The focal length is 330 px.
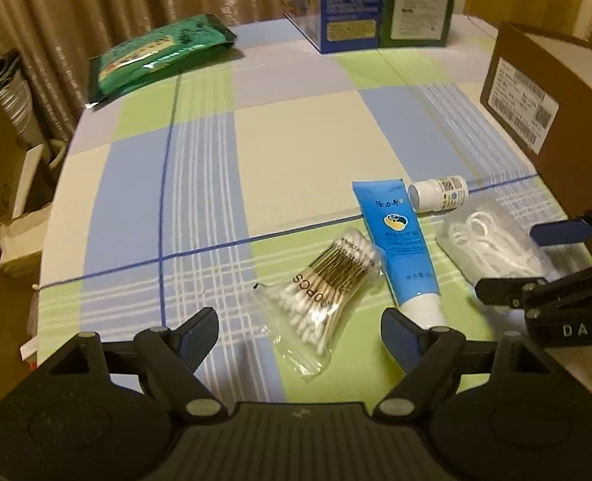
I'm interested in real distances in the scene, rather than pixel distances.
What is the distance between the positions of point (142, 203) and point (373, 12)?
14.99 inches

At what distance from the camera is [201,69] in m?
0.397

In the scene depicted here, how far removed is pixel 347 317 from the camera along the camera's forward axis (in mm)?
209

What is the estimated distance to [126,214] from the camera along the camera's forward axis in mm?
264

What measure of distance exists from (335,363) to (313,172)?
162mm

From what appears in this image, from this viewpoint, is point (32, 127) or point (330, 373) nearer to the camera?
point (330, 373)

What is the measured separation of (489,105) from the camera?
32.3 centimetres

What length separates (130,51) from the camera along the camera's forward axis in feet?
1.219

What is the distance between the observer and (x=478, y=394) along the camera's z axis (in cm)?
5.8

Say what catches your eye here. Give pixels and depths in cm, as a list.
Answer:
- brown cardboard box (569, 128): 21.2 cm
- worktop (303, 136): 30.6 cm
- cotton swab bag (326, 291): 19.7 cm
- blue tube (399, 243): 21.8 cm
- small white bottle (439, 194): 24.0 cm

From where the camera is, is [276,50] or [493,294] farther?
[276,50]

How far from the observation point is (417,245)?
0.215 metres

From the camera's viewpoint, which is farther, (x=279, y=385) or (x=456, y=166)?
(x=456, y=166)

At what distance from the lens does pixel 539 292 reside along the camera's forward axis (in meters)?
0.135

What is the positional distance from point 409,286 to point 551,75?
9.92 inches

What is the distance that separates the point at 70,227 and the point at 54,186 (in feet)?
3.585

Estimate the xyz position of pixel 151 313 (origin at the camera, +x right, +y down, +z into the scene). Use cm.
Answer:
(-10.2, 5.2, 21.4)

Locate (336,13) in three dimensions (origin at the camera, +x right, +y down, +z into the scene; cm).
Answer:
(5.3, -29.7, 35.5)
